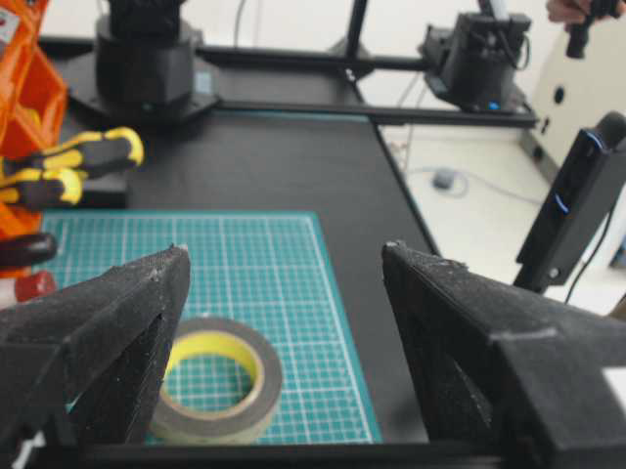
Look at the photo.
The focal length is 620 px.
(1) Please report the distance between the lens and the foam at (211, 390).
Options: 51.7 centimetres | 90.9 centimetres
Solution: 51.7 centimetres
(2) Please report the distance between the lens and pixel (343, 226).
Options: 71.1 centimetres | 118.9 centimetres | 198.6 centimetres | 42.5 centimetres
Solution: 71.1 centimetres
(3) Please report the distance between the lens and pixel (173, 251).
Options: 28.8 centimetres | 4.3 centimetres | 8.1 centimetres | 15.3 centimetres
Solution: 15.3 centimetres
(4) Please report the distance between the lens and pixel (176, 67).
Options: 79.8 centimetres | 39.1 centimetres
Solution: 79.8 centimetres
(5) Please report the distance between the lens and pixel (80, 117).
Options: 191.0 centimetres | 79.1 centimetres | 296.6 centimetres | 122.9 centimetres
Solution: 79.1 centimetres
